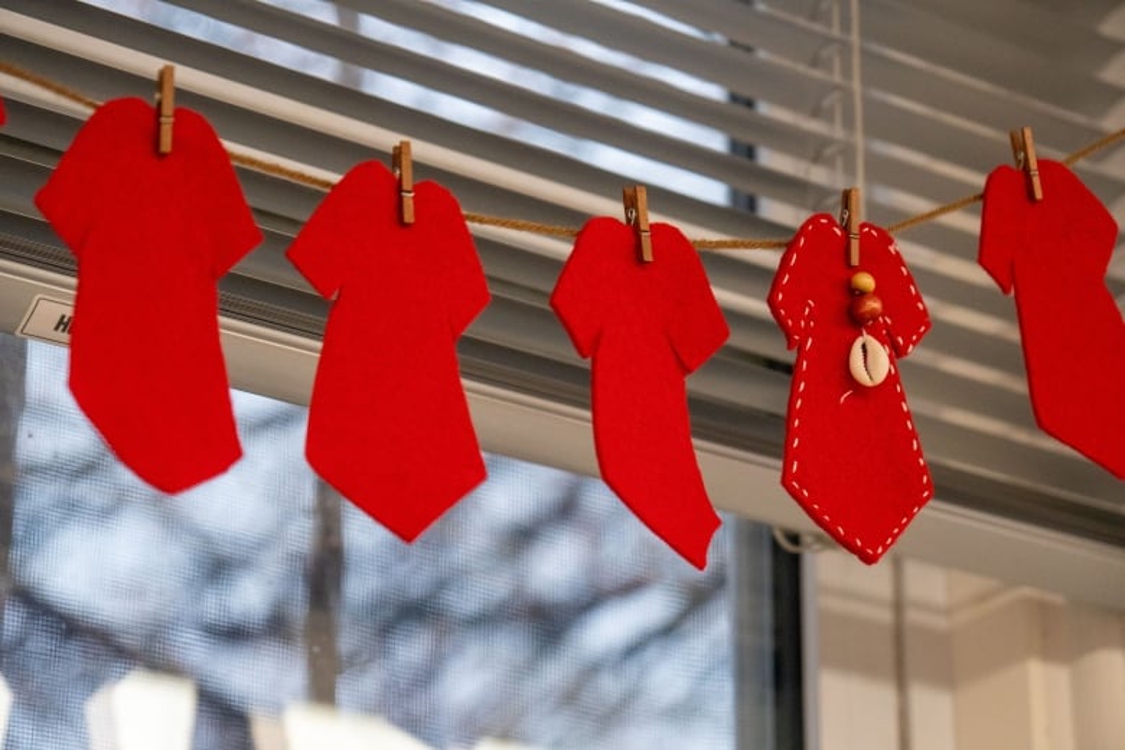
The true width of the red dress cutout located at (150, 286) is 69 mm.
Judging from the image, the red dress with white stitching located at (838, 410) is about 139 mm long.
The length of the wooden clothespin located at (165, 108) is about 34 mm.
